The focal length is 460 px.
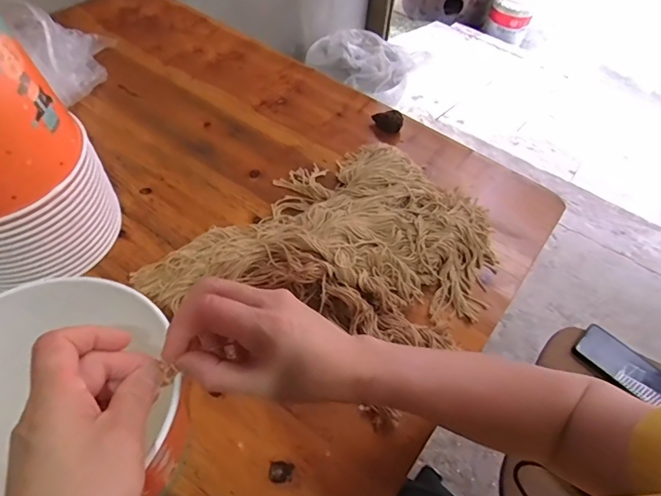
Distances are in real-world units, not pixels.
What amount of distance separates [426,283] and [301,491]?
233 millimetres

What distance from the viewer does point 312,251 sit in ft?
1.470

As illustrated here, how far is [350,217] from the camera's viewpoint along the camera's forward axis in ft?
1.608

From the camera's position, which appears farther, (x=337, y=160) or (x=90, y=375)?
(x=337, y=160)

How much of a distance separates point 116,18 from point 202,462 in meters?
0.745

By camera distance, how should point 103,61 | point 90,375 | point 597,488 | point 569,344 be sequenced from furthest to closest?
1. point 569,344
2. point 103,61
3. point 597,488
4. point 90,375

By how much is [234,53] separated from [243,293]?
0.573m

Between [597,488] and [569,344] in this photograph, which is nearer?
[597,488]

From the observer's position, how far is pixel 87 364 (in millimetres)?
265

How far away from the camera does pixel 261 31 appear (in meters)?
1.140

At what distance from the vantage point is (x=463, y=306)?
0.484m

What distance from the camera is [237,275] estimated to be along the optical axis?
0.442 metres

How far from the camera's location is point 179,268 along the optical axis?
472 millimetres

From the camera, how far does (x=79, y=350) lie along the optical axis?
0.860ft

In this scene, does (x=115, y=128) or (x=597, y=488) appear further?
(x=115, y=128)

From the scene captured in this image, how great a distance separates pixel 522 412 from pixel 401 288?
161mm

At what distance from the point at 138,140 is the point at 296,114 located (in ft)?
0.711

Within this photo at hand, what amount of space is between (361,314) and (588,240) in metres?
1.322

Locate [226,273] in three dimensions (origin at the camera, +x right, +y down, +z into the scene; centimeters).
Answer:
(-9.8, 2.4, 43.7)

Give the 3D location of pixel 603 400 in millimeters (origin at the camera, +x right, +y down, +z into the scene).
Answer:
(216, 120, 358)

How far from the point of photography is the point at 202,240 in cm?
48.7

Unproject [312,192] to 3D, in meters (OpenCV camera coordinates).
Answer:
(-0.022, -0.068, 0.557)

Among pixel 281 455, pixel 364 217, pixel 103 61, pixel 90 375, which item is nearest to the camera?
pixel 90 375
